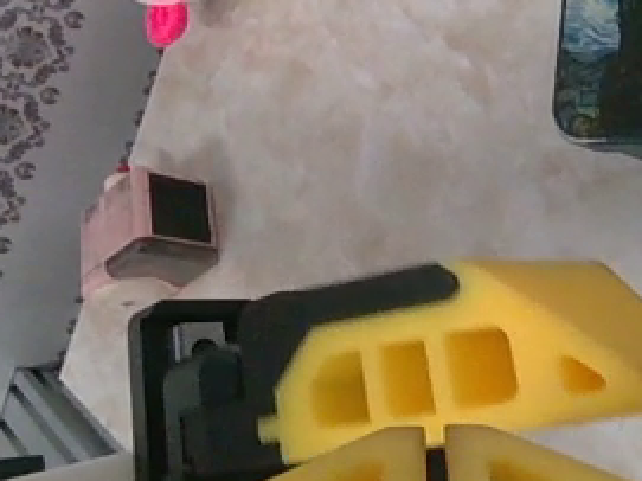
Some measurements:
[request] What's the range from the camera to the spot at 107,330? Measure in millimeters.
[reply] 680 millimeters
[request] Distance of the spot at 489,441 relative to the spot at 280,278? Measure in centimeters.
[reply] 45.6 centimeters
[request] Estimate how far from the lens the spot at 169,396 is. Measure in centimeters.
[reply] 17.9 centimeters
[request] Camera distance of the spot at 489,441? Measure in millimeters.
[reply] 87 millimeters
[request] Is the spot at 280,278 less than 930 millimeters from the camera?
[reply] yes
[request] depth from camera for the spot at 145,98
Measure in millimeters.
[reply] 760 millimeters
